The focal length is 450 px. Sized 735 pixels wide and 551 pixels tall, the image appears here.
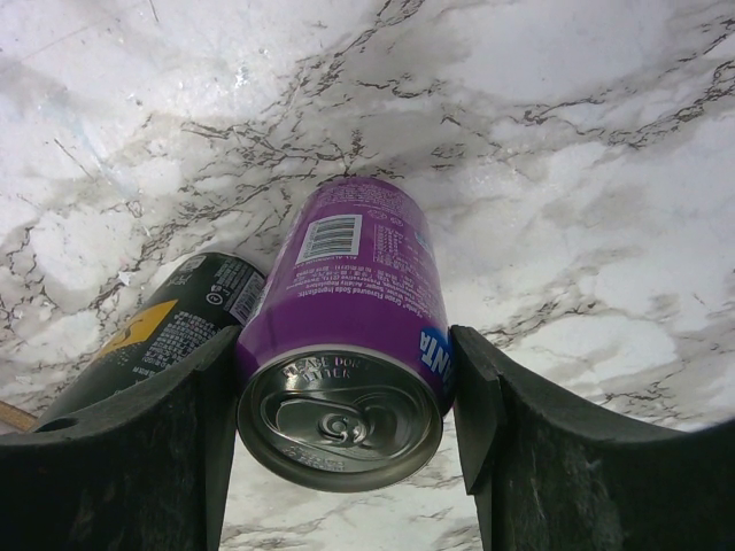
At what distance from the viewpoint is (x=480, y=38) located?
17.0cm

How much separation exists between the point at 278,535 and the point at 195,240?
25.8 cm

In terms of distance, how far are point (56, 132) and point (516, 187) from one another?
0.21m

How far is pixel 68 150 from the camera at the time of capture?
0.21 m

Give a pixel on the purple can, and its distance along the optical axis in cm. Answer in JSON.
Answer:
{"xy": [345, 310], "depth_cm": 11.0}

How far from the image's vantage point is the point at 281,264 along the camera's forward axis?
5.41 inches

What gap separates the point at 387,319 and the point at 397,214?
6.2 centimetres

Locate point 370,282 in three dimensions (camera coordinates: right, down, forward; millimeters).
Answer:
(0, 1, 119)

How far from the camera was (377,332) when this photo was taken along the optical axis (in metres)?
0.11

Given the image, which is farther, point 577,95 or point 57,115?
point 57,115

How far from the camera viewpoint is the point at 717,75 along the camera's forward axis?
0.557 feet

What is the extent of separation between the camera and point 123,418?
0.252 feet

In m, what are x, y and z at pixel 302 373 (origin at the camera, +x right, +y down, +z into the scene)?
(-0.016, 0.023, 0.109)

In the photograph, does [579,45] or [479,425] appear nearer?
[479,425]

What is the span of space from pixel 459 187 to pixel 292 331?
12.1 cm

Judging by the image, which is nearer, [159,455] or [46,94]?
[159,455]

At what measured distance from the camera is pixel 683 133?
18.1 cm

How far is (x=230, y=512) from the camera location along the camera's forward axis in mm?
345
